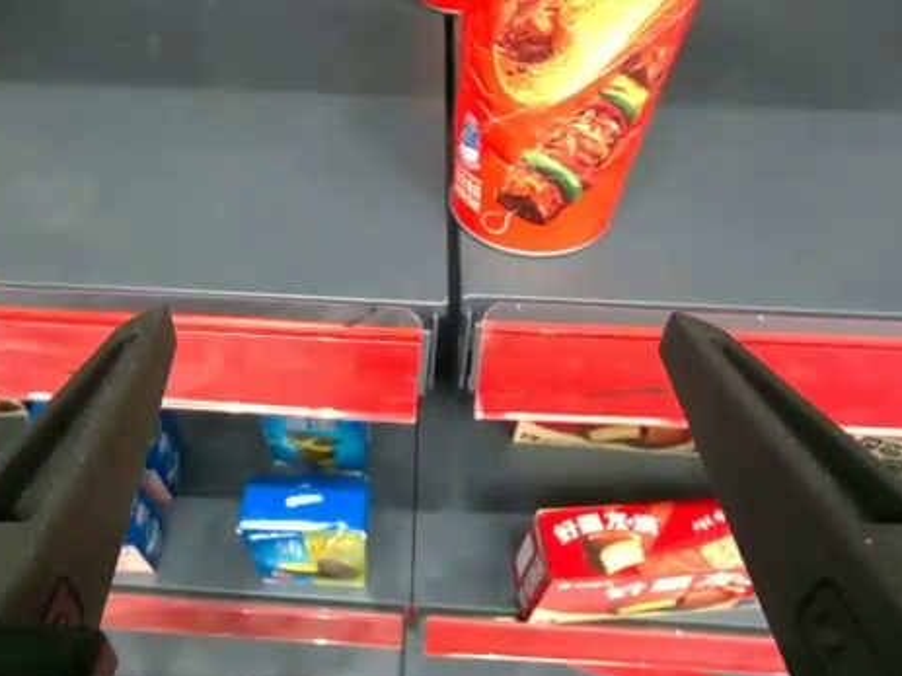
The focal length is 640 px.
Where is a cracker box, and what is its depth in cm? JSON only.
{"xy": [620, 558], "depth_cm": 43.6}
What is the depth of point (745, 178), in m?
0.265
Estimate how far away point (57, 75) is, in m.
0.334
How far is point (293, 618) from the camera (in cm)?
49.4
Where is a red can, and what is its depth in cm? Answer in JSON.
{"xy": [567, 59], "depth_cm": 18.6}
